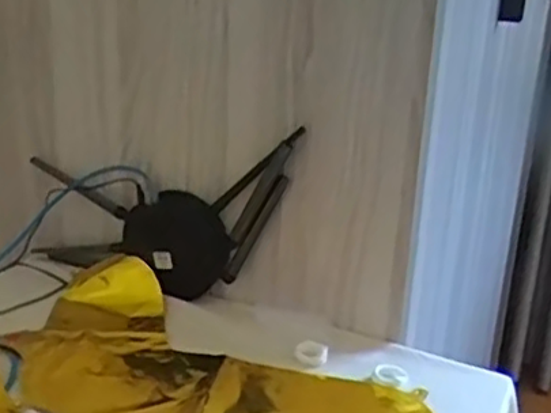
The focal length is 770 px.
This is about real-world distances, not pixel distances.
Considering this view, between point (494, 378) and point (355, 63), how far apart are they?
1.051ft

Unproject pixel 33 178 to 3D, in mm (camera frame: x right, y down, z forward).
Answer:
(-281, -32, 898)

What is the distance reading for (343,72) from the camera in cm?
68.9

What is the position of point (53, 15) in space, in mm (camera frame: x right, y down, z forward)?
(-234, -202, 816)

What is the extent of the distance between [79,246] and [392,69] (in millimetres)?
424

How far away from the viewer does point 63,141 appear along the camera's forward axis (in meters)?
0.866

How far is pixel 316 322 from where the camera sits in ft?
2.595

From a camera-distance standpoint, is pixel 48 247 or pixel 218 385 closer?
pixel 218 385

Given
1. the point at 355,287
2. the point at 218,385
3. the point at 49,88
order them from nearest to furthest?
the point at 218,385, the point at 355,287, the point at 49,88

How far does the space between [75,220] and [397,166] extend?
37.5cm

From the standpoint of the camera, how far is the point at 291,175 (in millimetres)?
755

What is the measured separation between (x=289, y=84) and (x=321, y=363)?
26.2 centimetres

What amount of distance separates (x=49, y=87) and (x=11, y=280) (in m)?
0.214

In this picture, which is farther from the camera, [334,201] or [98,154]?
[98,154]

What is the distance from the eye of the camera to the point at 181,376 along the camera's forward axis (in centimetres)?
69.6

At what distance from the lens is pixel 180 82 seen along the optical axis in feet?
2.553

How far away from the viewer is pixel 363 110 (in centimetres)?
69.6

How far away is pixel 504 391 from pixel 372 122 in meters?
0.279

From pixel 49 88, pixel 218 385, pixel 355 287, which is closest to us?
pixel 218 385

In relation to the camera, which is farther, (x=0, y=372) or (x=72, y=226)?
(x=72, y=226)

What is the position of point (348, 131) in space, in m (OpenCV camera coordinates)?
(0.068, -0.069, 0.710)

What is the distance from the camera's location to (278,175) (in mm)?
757

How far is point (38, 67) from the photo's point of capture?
33.30 inches
